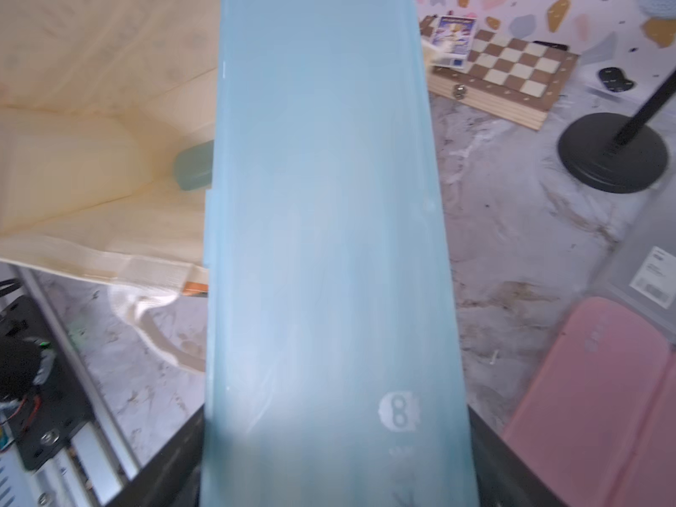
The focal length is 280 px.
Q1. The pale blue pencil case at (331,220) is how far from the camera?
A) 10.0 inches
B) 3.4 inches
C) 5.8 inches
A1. B

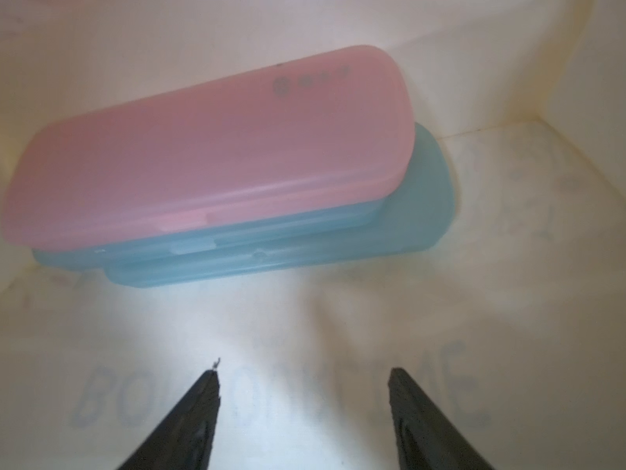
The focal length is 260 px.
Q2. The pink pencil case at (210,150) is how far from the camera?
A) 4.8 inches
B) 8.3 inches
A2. A

